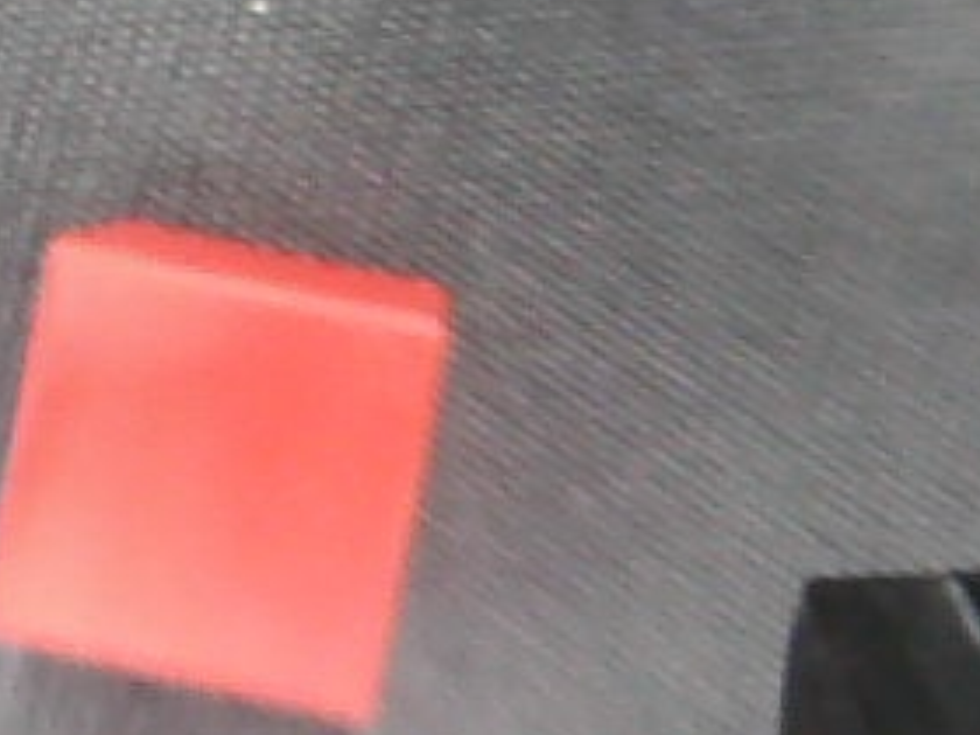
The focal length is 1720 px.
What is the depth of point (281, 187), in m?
0.175
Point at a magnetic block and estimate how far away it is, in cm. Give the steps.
Position in the image: (222, 400)
Endpoints: (15, 428), (417, 508)
Size in pixels = √((417 - 15)² + (508 - 428)²) = 410 px
Physical size ≈ 3.4 cm
Depth = focal length × physical size / size in pixels = 1720 × 3.4 / 410 = 14.3 cm
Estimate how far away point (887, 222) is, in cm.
17.3
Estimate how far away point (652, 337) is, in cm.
17.4
